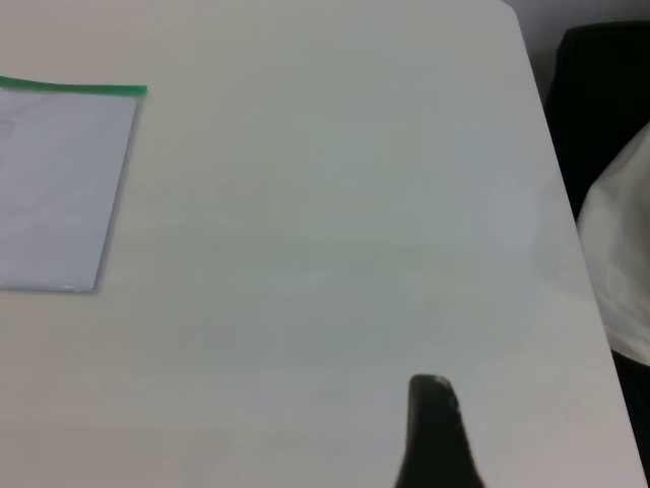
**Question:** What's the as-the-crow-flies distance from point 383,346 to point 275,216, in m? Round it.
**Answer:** approximately 0.13m

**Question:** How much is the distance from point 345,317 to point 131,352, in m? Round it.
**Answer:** approximately 0.15m

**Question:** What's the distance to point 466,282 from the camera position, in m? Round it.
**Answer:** approximately 0.46m

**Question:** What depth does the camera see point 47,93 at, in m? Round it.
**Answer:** approximately 0.54m

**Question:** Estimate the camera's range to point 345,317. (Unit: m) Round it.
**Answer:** approximately 0.44m

